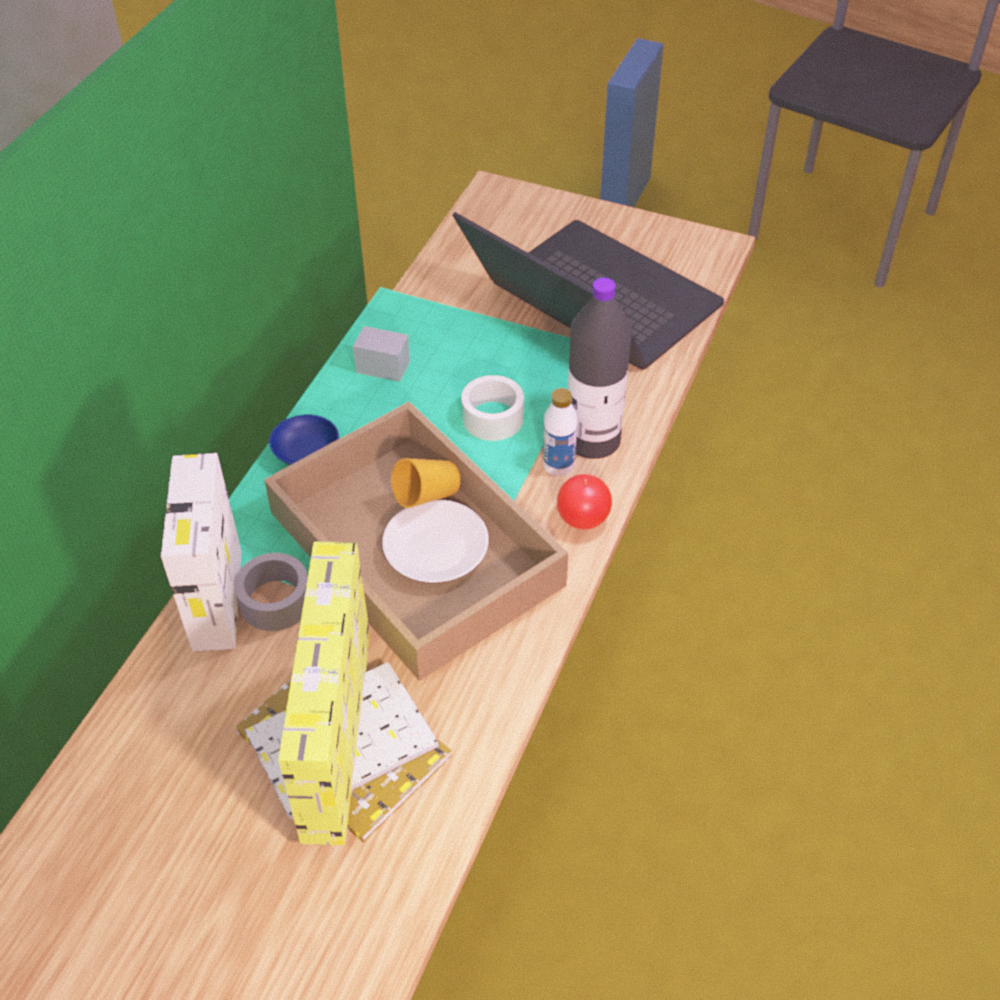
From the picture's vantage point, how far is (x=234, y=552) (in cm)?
183.0

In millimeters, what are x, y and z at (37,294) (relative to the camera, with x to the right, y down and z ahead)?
(-651, -289, 1823)

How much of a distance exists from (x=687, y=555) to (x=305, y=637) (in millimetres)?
1539

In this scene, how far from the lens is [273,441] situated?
201.2cm

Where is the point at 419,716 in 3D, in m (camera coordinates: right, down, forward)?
(-0.105, 0.282, 1.686)

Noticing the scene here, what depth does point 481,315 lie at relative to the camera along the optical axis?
7.330 feet

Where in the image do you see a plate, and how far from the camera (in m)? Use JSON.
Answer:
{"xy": [435, 541], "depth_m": 1.898}

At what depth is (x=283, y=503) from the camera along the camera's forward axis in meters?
1.864

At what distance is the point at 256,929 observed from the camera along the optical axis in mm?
1526

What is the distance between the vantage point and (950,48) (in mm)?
4248

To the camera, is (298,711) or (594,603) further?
(594,603)

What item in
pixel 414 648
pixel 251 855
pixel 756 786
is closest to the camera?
pixel 251 855

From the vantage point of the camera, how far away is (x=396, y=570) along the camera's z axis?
186.8 centimetres

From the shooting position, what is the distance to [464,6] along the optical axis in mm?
4515

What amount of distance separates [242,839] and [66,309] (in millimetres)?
821

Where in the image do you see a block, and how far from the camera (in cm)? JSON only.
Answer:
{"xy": [381, 354], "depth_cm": 209.1}

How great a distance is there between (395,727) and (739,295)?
2159 mm

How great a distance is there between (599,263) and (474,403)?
16.30 inches

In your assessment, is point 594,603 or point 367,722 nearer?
point 367,722
